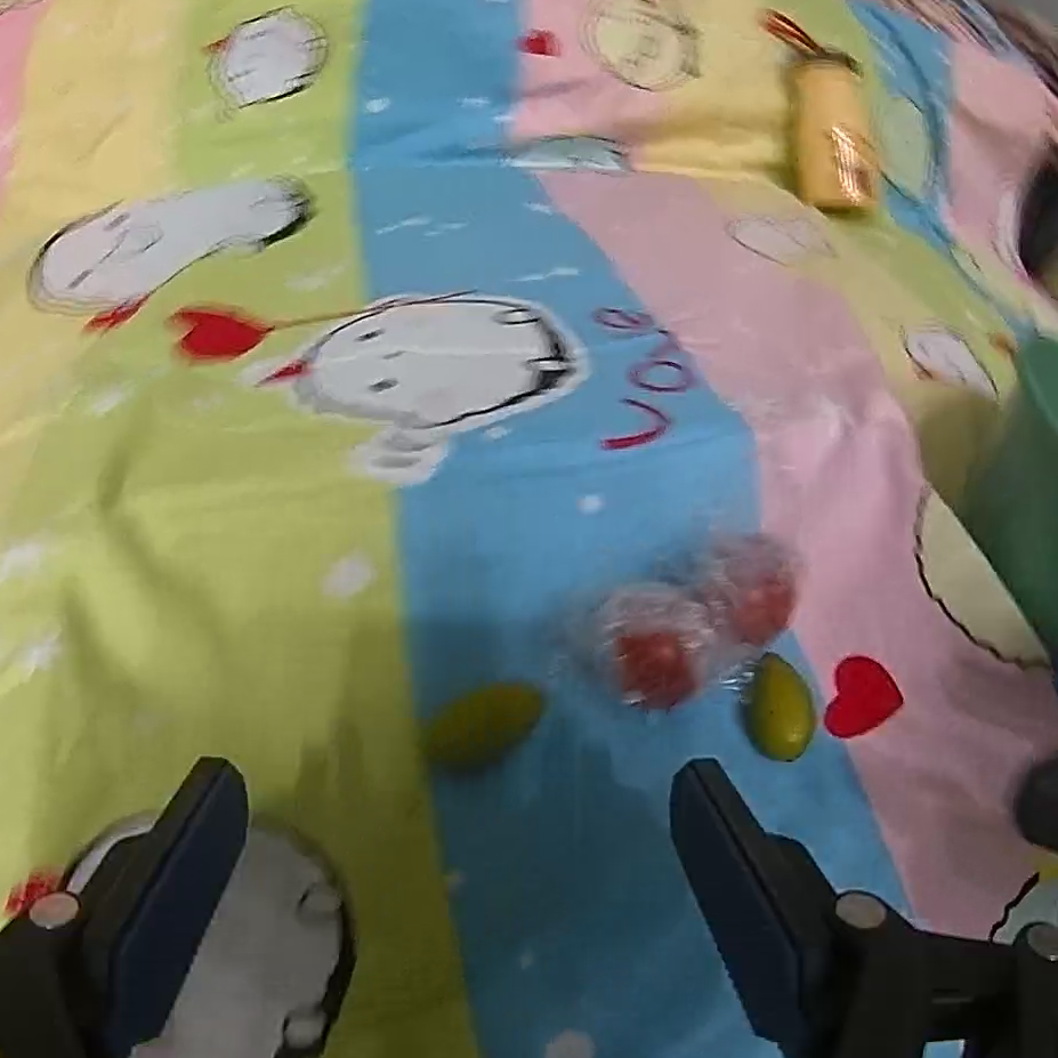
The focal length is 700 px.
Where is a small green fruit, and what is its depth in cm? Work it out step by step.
Location: (485, 724)
Opposite edges: (423, 757), (542, 697)
Span in pixels = sqrt((542 - 423)^2 + (757 - 697)^2) = 133 px
Physical span: about 3.5 cm
Depth = focal length * physical span / span in pixels = 700 * 3.5 / 133 = 18.4 cm
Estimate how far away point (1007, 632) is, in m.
0.175
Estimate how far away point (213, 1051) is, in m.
0.122
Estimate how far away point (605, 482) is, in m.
0.208
